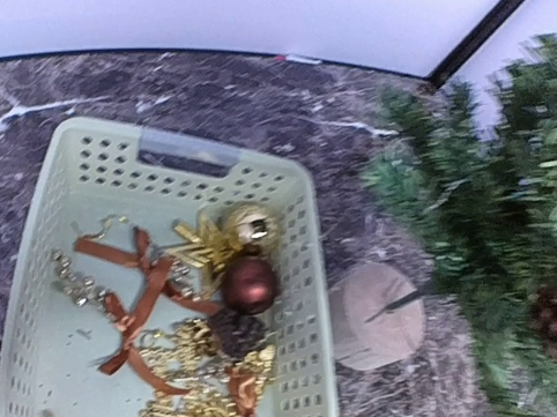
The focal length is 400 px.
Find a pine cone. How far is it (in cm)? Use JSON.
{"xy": [240, 332], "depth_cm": 29.6}
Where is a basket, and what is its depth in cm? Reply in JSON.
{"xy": [104, 169], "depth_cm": 30.3}
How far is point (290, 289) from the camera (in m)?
0.319
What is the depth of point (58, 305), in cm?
27.5
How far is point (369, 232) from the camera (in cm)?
45.5
